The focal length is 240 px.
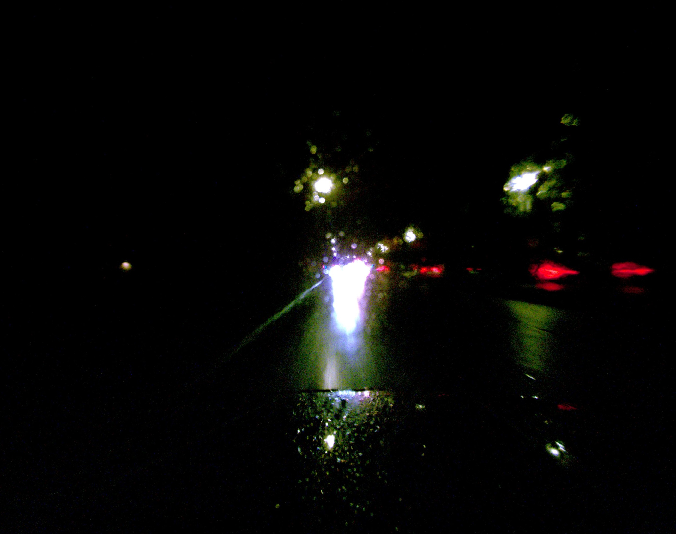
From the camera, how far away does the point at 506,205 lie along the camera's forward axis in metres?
41.2

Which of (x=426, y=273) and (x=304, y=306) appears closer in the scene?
(x=304, y=306)

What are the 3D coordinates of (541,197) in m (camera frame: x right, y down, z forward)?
(29.00, -10.38, 34.06)

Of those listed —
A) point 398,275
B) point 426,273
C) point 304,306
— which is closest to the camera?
point 304,306

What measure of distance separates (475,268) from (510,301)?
85.9 feet

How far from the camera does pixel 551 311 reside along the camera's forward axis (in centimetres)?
770

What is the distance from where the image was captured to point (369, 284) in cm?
2095

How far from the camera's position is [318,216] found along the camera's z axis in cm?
2220

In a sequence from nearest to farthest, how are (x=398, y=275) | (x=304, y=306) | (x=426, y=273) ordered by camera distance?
(x=304, y=306)
(x=398, y=275)
(x=426, y=273)

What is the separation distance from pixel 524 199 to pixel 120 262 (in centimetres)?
5930

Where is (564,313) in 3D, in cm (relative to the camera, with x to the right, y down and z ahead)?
(686, 132, 722)

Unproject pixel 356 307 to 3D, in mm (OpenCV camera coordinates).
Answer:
(681, 1546, 9690)

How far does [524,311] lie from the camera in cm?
783

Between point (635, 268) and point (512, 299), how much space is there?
3504 mm

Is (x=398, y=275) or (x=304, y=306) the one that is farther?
(x=398, y=275)

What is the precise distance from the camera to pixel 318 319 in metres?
7.80

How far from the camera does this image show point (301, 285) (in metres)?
21.2

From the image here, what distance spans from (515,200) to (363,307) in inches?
1672

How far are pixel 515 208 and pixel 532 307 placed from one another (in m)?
39.3

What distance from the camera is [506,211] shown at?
1620 inches

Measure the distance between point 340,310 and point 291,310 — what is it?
6.66 feet

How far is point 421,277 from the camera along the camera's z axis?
937 inches
